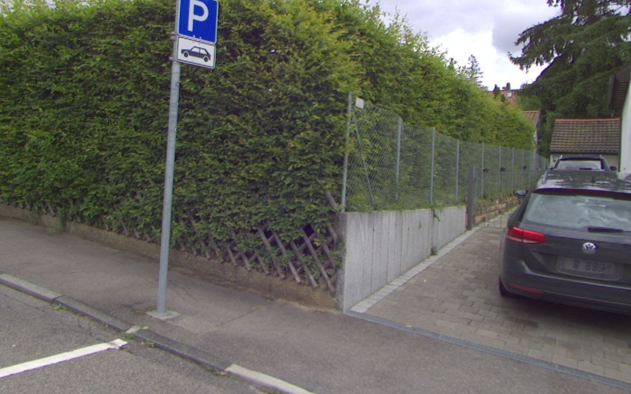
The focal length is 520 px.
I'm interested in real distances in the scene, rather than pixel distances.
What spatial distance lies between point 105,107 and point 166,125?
1.18 m

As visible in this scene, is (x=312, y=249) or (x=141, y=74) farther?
(x=141, y=74)

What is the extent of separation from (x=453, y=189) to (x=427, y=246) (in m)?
4.90

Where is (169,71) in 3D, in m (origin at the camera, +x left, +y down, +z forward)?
(1.93, -1.60, 6.69)

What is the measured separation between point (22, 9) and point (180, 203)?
15.0 feet

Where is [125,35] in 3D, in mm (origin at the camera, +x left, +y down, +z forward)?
(2578, -2109, 6791)

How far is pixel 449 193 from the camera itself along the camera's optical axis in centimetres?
1240

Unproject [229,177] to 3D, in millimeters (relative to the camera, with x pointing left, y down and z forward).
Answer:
(1033, -229, 6086)

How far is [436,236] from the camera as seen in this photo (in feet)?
28.0

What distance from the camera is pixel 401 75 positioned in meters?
9.17

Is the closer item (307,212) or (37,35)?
(307,212)

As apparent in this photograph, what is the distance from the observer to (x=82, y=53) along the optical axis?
6.91 meters

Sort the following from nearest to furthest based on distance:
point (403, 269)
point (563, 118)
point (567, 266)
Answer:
point (567, 266) < point (403, 269) < point (563, 118)

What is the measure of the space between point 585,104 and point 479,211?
2435 centimetres

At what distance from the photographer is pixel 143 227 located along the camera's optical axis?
6.64 meters

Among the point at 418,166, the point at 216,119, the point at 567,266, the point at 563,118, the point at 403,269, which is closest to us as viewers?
the point at 567,266

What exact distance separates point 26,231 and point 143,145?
2.65 metres

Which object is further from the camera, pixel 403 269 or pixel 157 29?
pixel 403 269

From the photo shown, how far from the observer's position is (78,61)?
22.9 ft

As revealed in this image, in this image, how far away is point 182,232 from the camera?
250 inches

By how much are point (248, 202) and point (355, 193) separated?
4.14 feet

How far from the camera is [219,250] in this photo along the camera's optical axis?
6.23 meters

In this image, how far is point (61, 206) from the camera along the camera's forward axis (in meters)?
7.62
